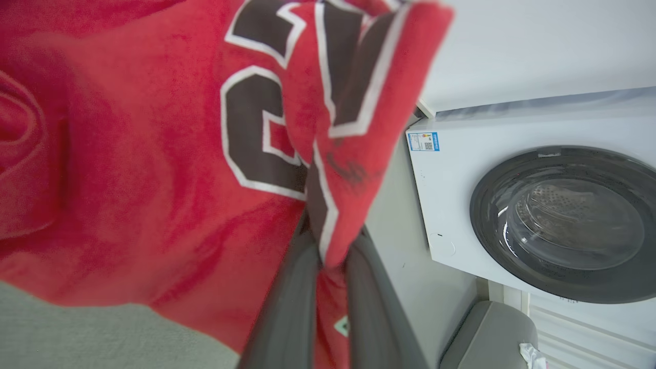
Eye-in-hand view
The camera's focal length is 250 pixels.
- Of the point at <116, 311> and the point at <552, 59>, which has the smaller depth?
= point at <116, 311>
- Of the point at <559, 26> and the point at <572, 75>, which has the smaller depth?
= point at <559, 26>
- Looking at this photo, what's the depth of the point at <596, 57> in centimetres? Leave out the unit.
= 49
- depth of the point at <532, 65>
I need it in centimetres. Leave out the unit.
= 55
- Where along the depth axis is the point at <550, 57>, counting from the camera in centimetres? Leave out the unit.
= 52
